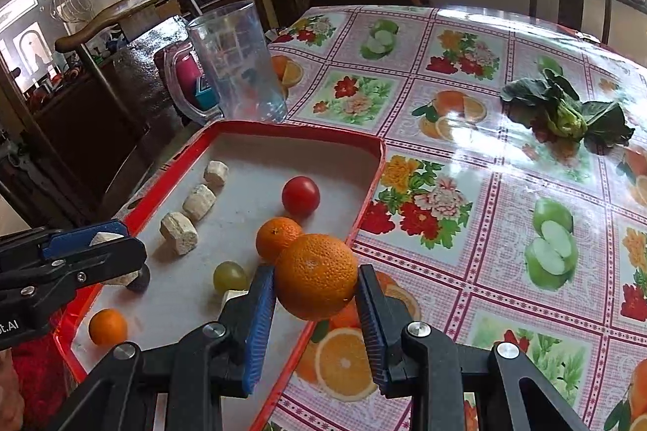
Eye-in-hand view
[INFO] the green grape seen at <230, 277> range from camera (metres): 0.204
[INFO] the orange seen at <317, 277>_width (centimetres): 3.1
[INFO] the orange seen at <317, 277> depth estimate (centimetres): 10.8
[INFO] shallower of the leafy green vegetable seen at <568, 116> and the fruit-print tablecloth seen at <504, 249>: fruit-print tablecloth
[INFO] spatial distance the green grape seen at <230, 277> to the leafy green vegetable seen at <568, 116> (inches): 13.7
